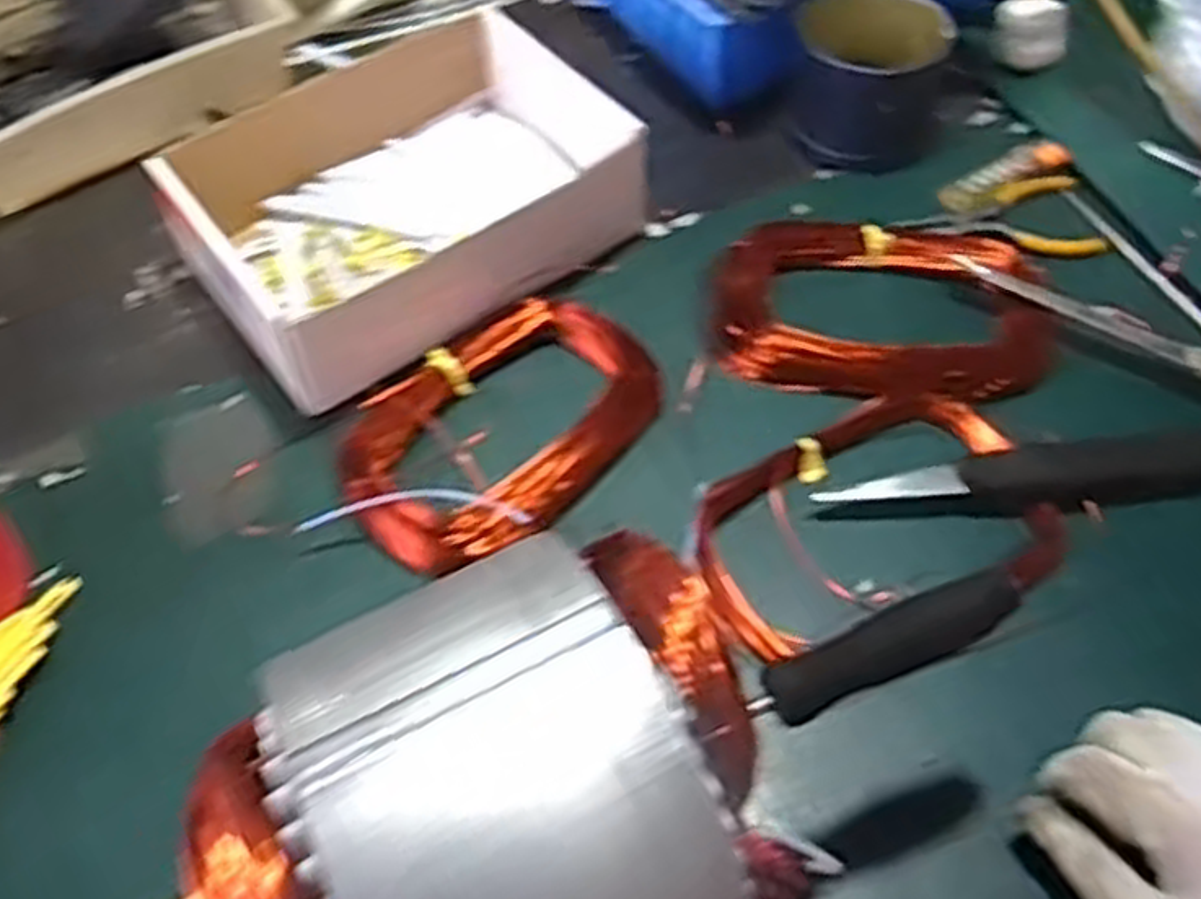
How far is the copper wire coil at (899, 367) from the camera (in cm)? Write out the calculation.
Opposite edges: (709, 298), (1054, 328)
Actual size ≈ 19.8 cm
Size in pixels = √((1054 - 709)² + (328 - 298)²) = 346 px
Focal length ≈ 1160 px
Depth = focal length × actual size / size in pixels = 1160 × 19.8 / 346 = 66.4 cm
